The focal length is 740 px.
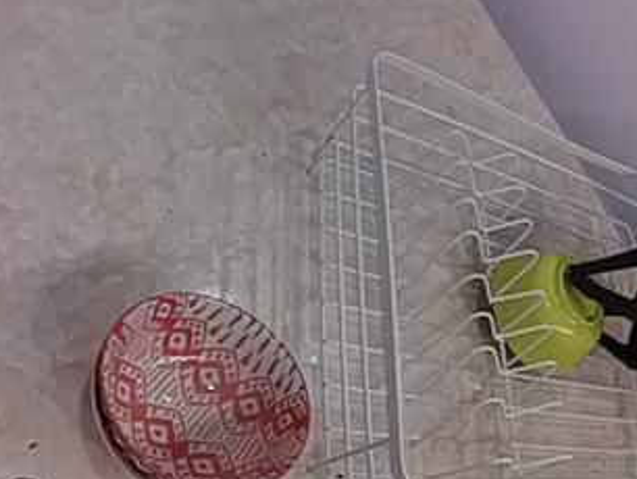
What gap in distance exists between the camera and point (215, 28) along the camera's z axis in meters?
0.589

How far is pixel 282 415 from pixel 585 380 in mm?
384

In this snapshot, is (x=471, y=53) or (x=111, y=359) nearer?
(x=111, y=359)

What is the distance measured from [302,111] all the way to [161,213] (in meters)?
0.173

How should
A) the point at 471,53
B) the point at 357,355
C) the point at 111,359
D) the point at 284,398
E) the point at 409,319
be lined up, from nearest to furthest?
the point at 111,359, the point at 284,398, the point at 357,355, the point at 409,319, the point at 471,53

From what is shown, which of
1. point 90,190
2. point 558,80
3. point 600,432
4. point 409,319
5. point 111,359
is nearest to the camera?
point 111,359

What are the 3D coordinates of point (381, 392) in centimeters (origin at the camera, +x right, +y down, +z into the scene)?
(4.5, 11.2, 52.7)

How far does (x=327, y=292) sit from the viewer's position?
543 mm

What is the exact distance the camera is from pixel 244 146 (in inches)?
21.86

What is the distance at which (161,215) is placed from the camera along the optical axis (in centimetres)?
49.0

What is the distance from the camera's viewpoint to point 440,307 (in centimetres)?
60.0

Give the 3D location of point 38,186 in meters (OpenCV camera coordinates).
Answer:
(-0.179, -0.031, 0.447)

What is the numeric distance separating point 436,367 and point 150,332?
0.257 m

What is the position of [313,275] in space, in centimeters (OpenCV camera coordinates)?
(-0.4, 2.7, 54.2)

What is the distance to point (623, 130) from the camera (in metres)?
0.849

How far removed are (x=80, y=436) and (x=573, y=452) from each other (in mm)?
427

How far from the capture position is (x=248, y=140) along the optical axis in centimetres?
55.9

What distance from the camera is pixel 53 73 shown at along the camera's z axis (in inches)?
19.05

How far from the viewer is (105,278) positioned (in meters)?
0.449

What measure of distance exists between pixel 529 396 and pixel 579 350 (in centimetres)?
6.2

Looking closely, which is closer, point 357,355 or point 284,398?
point 284,398

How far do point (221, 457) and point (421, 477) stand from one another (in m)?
0.185
